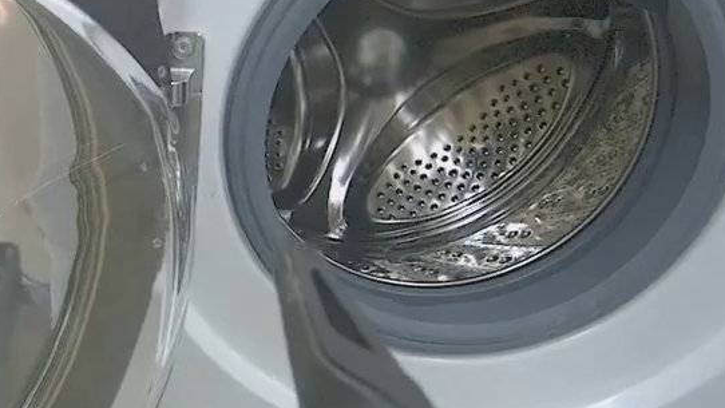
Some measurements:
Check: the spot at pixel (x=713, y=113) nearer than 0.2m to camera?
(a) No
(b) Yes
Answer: (a) No
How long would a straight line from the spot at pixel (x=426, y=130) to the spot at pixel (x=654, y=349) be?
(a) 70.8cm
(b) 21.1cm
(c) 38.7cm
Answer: (c) 38.7cm
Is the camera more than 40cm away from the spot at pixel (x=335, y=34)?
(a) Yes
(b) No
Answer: (a) Yes
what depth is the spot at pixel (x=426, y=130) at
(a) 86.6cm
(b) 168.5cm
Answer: (a) 86.6cm
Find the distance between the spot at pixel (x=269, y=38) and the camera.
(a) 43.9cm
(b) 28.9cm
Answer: (a) 43.9cm
